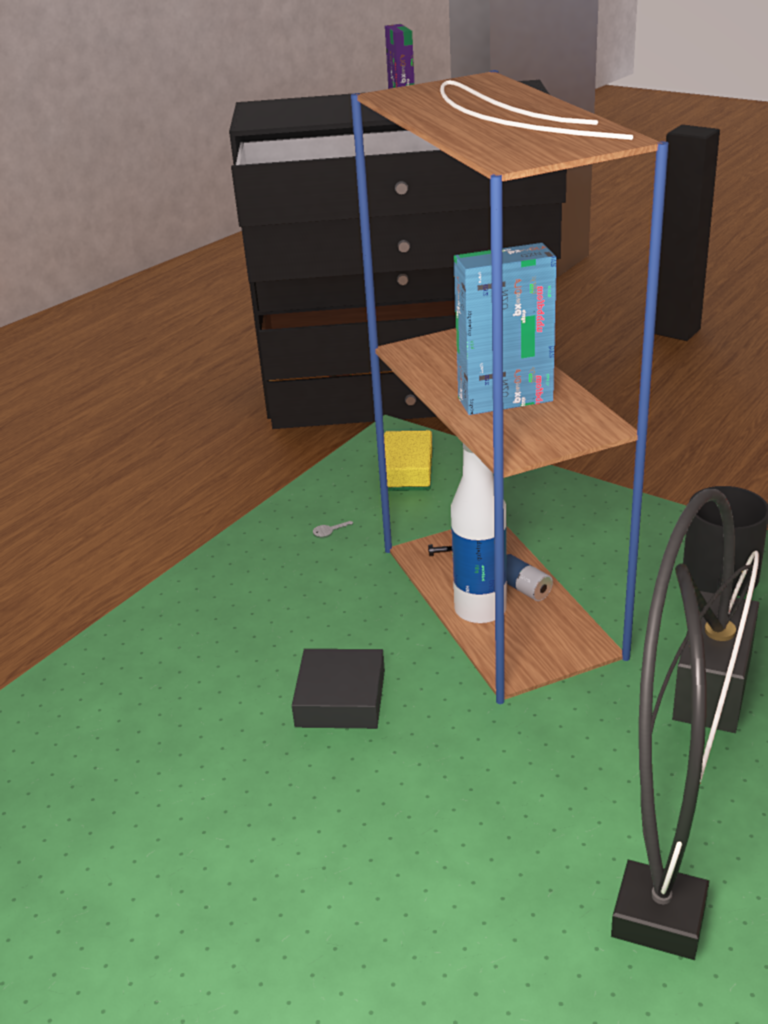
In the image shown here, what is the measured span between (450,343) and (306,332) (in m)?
1.651

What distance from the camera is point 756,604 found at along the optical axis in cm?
119.8

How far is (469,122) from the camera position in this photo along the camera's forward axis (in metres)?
1.034

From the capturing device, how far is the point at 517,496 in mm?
1533

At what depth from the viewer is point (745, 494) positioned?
4.405 ft

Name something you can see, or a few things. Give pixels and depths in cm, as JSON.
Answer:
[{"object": "box", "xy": [339, 689], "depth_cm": 119.4}, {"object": "battery", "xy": [527, 578], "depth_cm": 132.7}]

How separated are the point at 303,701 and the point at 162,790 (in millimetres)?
164

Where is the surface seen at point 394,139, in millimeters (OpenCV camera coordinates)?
(25, -894, 2778)

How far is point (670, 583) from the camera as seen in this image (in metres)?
1.359

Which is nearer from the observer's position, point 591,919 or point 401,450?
point 591,919

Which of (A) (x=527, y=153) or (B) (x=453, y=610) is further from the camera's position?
(B) (x=453, y=610)

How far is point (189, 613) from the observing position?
4.486 feet

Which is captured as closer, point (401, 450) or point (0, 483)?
point (401, 450)

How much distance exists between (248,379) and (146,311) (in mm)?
660

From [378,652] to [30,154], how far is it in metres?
2.932

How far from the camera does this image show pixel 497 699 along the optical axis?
1.205 m

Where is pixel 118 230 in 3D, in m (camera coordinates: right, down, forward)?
(-0.912, -0.967, 3.977)

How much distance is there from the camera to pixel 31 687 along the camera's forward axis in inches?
50.18
